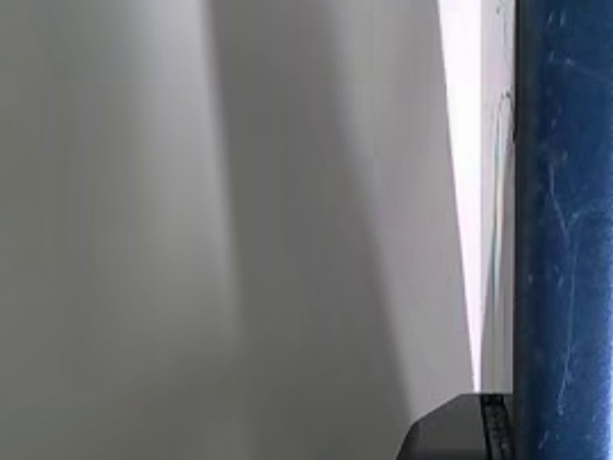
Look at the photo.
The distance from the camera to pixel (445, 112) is 6.0 inches.
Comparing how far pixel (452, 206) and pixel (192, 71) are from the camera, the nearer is pixel (192, 71).
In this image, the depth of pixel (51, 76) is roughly 4.1 inches.
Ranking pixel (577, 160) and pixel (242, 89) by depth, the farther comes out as pixel (242, 89).
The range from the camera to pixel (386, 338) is 5.3 inches.
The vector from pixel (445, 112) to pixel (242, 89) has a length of 1.7 inches.
